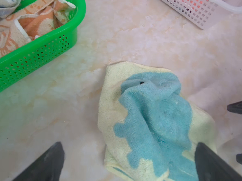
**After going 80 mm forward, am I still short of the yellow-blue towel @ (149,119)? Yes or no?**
Yes.

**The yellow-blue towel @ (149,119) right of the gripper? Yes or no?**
Yes.

